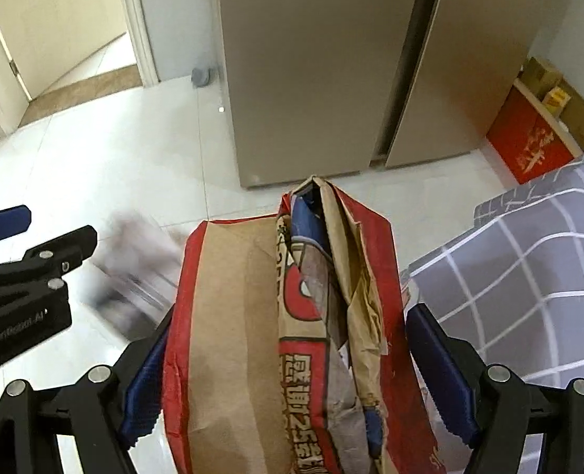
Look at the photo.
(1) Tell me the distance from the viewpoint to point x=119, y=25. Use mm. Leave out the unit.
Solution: 1514
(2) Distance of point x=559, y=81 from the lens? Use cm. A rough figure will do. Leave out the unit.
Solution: 81
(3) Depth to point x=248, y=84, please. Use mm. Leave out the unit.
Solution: 649
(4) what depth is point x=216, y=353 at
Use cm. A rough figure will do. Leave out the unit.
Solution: 8
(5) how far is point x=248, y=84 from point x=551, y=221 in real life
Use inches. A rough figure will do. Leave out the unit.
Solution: 26
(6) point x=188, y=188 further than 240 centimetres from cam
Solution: No
